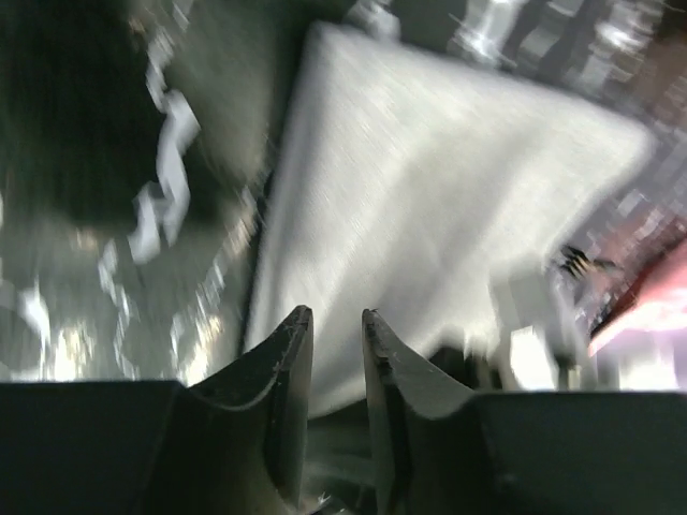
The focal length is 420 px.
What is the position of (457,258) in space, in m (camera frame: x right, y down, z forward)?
(0.071, -0.002, 0.263)

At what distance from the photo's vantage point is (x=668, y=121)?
0.35m

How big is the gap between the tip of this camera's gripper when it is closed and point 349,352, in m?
0.11

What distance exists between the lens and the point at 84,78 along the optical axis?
104 mm

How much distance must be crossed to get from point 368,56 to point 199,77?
0.197 ft

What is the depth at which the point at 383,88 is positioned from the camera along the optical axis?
157 mm

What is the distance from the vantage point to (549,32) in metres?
0.20

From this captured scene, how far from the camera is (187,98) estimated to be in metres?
0.12

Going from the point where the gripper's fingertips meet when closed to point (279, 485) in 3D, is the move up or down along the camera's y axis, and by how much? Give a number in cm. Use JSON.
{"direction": "down", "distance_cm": 2.3}

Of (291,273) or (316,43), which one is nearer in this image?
(316,43)

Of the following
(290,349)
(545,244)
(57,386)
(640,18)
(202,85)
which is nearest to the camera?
(57,386)

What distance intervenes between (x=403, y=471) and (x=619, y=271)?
0.60 metres

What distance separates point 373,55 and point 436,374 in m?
0.11

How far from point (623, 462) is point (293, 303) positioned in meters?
0.18

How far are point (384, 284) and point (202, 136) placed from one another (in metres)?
0.13

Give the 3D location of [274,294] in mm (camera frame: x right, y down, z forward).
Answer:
(-32, 15, 190)

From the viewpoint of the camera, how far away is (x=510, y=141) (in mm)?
214

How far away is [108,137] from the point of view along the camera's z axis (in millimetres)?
115

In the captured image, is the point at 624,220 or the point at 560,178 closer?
the point at 560,178

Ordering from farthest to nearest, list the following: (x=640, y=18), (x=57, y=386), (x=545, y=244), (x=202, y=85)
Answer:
(x=545, y=244) > (x=640, y=18) > (x=202, y=85) > (x=57, y=386)

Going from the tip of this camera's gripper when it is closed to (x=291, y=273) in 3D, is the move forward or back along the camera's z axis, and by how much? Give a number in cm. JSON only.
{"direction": "forward", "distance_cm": 3.9}

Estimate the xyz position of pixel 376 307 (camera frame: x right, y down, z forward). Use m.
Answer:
(0.018, 0.026, 0.241)

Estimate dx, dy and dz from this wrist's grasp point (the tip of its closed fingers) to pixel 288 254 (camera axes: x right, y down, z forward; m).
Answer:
(-0.023, -0.022, 0.032)

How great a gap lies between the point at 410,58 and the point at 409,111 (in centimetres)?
2.0

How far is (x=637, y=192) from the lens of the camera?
1.343 feet

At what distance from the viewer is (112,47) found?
103mm

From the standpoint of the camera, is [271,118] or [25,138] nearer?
[25,138]
